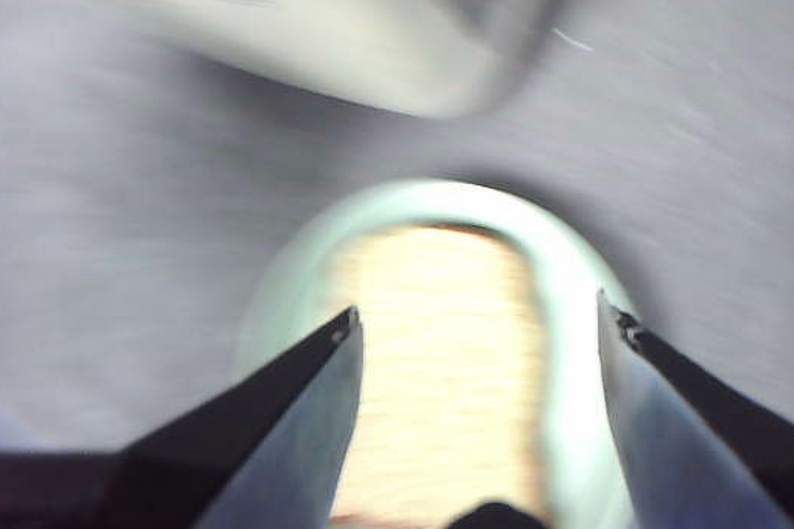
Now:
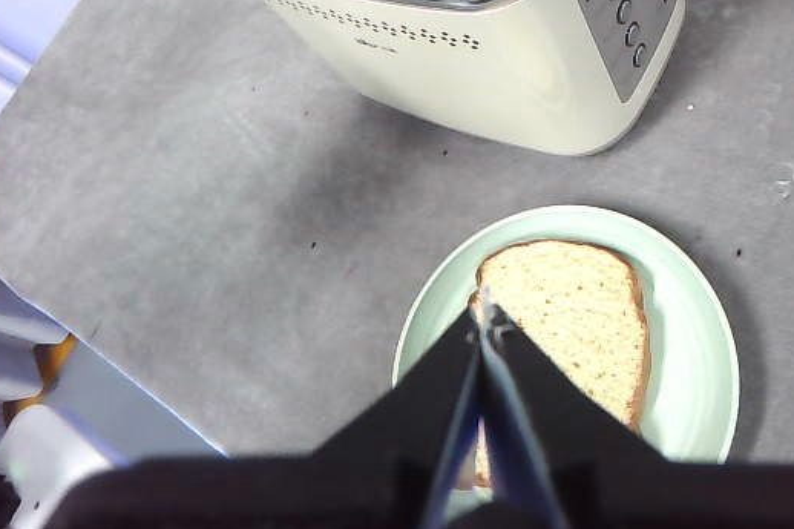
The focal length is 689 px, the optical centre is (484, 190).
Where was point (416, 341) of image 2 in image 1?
[275, 352]
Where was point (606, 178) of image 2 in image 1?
[485, 139]
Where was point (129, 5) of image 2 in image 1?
out of view
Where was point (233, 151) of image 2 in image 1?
[44, 121]
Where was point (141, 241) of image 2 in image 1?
out of view
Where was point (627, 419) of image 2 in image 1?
[518, 440]
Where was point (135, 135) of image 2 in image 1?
out of view
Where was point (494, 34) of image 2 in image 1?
out of view
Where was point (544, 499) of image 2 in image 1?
on the gripper
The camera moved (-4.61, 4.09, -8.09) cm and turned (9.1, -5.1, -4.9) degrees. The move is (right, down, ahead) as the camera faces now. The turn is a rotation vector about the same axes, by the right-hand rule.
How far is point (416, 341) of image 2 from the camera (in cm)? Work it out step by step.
Match in image 1: (275, 352)
Lens distortion: small
Without the rotation = (275, 352) rotated by (-9.1, 5.1, 4.9) degrees = (314, 451)
Disparity in y = 451 - 341 = 110 px
Pixels from centre = 451 - 190 = 261 px
Depth = (focal length * move down - pixels from centre * move ahead) / disparity = (689 * 4.09 - 261 * (-8.09)) / 110 = (2818.01 - (-2111.49)) / 110 = 4929.5 / 110 = 44.8 cm
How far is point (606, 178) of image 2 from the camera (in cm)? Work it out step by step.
Match in image 1: (485, 139)
Lens distortion: small
Without the rotation = (485, 139) rotated by (-9.1, 5.1, 4.9) degrees = (546, 252)
Disparity in y = 252 - 178 = 74 px
Pixels from centre = 252 - 190 = 62 px
Depth = (focal length * move down - pixels from centre * move ahead) / disparity = (689 * 4.09 - 62 * (-8.09)) / 74 = (2818.01 - (-501.58)) / 74 = 3319.59 / 74 = 44.9 cm
